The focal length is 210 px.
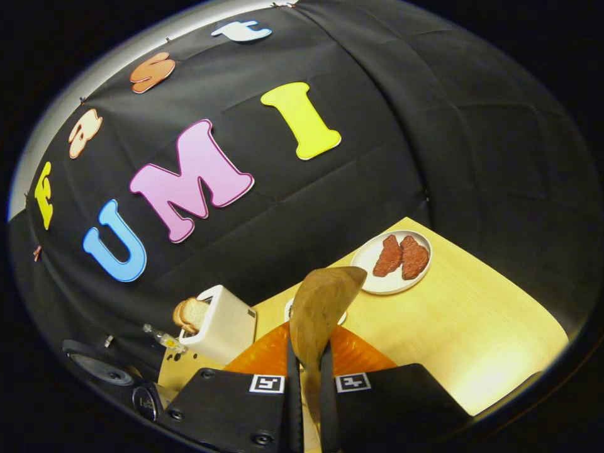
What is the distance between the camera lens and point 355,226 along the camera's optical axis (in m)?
0.72

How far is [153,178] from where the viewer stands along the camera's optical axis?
536 millimetres

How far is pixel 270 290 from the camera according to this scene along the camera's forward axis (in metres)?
0.73

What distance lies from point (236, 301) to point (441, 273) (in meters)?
0.54

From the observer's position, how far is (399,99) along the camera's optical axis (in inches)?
21.89

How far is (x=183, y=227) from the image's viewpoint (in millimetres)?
604

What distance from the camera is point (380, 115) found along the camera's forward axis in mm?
621

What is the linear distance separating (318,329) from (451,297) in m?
0.35

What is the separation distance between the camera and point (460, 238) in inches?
28.26

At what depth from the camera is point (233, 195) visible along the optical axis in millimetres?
611

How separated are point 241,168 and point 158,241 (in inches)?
16.70

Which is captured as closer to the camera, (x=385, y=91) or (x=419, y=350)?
(x=419, y=350)

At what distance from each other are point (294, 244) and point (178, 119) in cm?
65.6

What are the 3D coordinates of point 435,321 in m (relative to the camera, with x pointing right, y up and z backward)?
(0.242, -0.193, -0.267)

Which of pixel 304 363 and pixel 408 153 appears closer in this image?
pixel 304 363

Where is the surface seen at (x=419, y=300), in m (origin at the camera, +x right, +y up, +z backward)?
(0.234, -0.167, -0.329)

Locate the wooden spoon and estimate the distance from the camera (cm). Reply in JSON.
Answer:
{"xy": [321, 302], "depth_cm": 9.8}

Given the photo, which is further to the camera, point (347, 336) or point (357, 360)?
point (347, 336)
